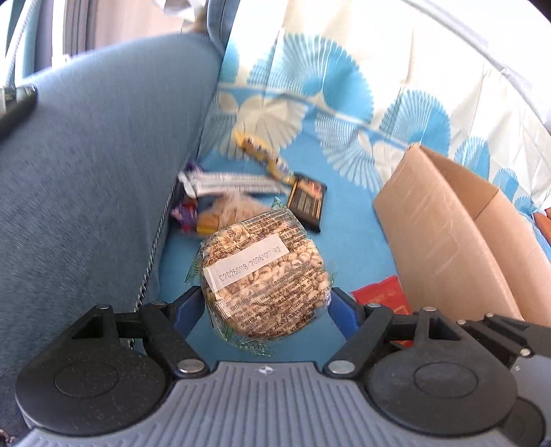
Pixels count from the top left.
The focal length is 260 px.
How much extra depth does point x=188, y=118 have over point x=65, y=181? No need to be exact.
about 0.16 metres
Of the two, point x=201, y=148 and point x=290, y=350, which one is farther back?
point x=201, y=148
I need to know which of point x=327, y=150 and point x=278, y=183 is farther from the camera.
point x=327, y=150
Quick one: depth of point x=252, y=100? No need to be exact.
about 0.40 metres
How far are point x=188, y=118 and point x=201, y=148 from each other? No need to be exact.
about 0.12 metres
